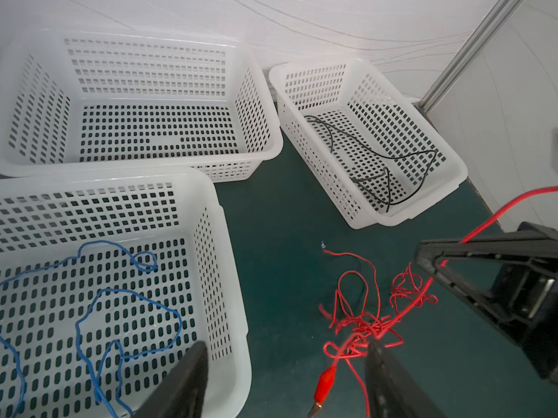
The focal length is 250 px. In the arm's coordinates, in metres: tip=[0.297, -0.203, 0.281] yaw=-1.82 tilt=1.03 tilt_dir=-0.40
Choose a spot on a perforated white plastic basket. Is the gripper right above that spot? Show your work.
Perforated white plastic basket: pixel (13, 225)
Where the gripper would land: (238, 370)
Error right in the image ≈ -0.263 m
Error up in the image ≈ 0.135 m
Image right, in the arm's axes = (cos(yaw), sin(yaw)) = (cos(-1.82), sin(-1.82)) = (-0.247, -0.969)
Image up, in the arm's axes = (-sin(yaw), cos(yaw)) = (0.969, -0.247)
Move = error right × image right + error up × image up = -0.263 × (-0.247, -0.969) + 0.135 × (0.969, -0.247) = (0.196, 0.222) m
Goal = tip + move = (0.297, -0.203) + (0.196, 0.222) = (0.493, 0.019) m
Length of the move = √(0.196² + 0.222²) = 0.296 m
Lined up (within 0.02 m)? 0.296 ≥ 0.02, so no
